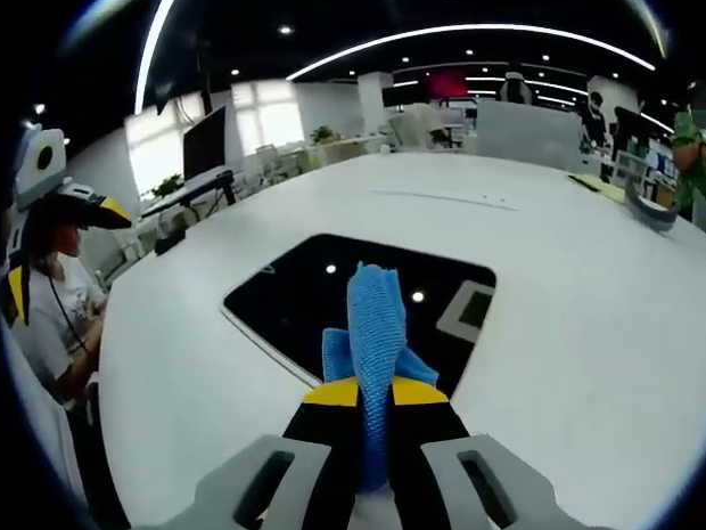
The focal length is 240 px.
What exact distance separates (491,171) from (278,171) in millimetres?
4055

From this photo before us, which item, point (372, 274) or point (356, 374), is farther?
point (372, 274)

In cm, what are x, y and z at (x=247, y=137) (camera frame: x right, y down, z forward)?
(-219.2, -264.3, 412.7)

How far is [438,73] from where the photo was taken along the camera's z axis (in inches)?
78.55

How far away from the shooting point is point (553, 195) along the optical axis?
35.4 centimetres

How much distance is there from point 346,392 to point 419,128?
6.425 feet

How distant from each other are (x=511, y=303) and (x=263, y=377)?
0.196 metres

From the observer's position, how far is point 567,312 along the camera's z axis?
0.438 feet

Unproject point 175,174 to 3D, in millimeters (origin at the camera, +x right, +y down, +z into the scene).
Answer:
(-2172, -1113, 2199)

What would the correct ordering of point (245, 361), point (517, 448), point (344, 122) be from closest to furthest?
point (517, 448) < point (245, 361) < point (344, 122)

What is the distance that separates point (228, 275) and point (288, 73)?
6027 mm

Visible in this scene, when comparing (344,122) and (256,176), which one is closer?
(256,176)

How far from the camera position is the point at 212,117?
632 mm

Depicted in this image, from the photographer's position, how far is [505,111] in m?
0.685

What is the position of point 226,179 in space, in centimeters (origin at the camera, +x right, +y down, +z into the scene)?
(-48.7, -32.9, 78.8)

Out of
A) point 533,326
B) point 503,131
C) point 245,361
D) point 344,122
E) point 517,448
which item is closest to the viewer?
point 517,448

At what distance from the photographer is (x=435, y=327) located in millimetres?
151

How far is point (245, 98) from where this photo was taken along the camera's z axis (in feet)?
12.502

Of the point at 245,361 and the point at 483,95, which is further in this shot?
the point at 483,95

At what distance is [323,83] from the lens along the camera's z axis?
4.898 m

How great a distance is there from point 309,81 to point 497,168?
6148 millimetres

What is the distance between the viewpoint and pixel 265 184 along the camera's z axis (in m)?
4.134

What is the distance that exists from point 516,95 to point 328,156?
2.833 m
